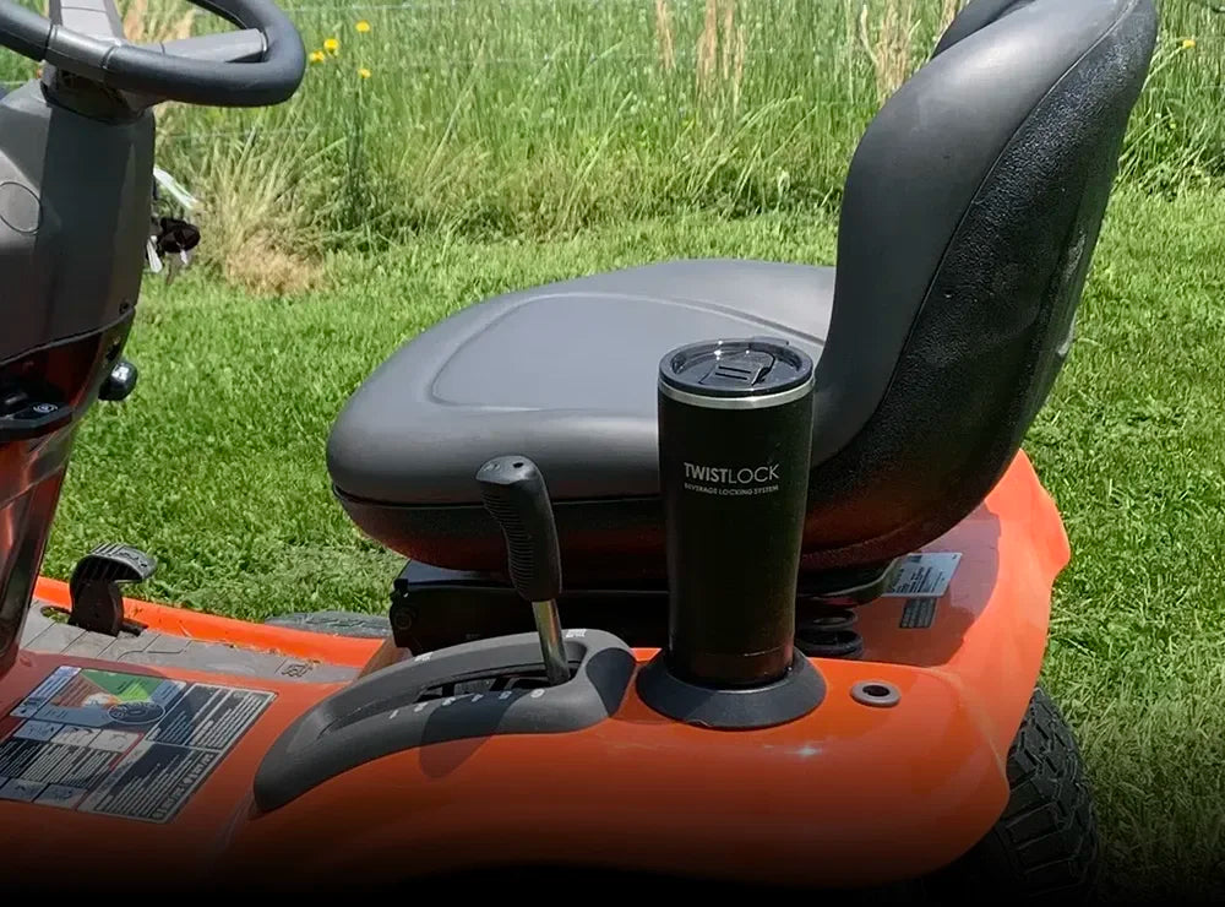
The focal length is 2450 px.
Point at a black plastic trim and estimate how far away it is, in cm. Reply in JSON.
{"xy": [448, 718], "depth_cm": 142.0}
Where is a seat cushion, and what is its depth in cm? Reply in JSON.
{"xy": [560, 381], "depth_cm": 157.5}
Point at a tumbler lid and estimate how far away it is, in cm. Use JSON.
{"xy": [736, 373], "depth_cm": 134.0}
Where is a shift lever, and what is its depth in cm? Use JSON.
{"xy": [528, 547], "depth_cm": 136.9}
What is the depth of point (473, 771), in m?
1.39
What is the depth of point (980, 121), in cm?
138.5
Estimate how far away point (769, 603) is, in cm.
137.7
